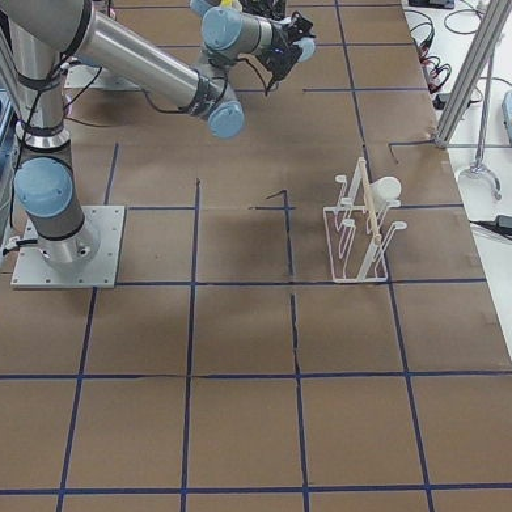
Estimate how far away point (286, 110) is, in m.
1.496
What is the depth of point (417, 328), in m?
1.114
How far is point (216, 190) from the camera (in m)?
1.333
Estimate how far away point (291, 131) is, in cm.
144.3
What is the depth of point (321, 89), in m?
1.538
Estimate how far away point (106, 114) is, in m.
1.475
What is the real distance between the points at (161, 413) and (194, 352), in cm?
15.2
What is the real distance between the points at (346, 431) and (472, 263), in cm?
54.5
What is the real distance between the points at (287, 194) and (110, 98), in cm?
65.9
